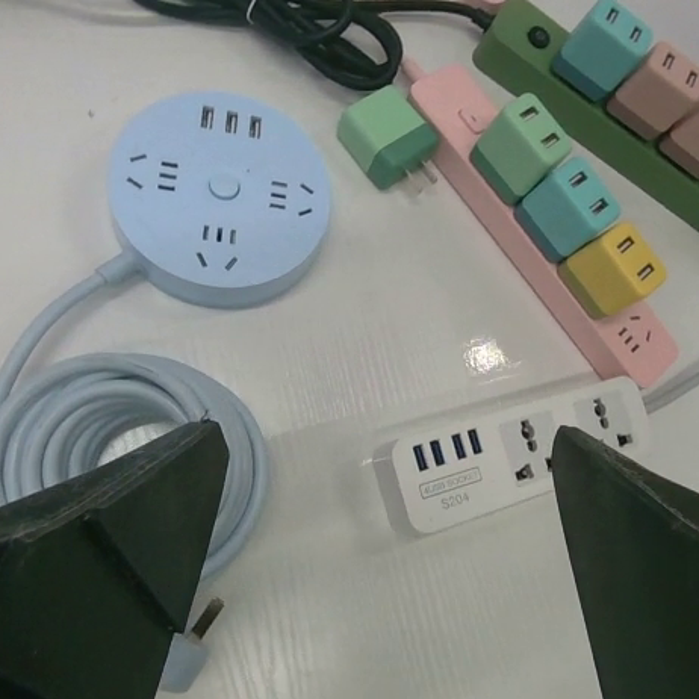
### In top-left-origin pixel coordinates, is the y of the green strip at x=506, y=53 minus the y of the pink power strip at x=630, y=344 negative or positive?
Negative

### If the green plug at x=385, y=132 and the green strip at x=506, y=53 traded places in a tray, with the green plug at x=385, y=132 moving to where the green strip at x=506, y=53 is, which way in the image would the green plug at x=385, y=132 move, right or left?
Right

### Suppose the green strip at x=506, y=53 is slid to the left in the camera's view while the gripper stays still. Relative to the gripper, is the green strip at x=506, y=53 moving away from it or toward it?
Toward it

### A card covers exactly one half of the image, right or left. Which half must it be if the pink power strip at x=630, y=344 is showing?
Left

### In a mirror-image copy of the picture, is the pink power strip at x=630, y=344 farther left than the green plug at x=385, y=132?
Yes

